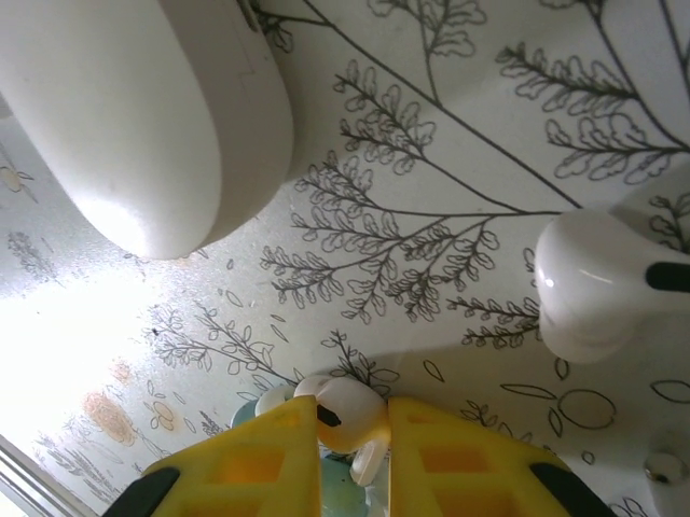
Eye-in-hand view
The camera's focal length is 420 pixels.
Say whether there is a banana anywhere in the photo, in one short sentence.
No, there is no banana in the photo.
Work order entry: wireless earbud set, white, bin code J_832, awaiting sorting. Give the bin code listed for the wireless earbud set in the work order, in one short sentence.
The bin code listed is J_832.
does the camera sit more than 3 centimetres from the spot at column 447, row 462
Yes
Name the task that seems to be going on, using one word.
Grasping
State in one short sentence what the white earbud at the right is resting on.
The white earbud at the right is on a pale surface printed with leafy branches.
